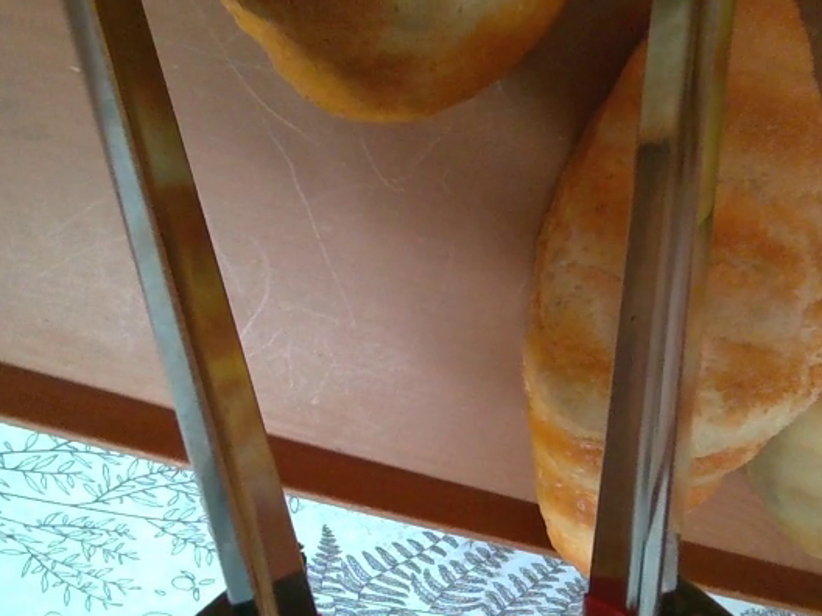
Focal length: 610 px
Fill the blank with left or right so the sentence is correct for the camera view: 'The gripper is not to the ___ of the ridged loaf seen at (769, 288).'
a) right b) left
a)
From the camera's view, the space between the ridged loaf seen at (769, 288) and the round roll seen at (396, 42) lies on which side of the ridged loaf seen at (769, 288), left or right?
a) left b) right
a)
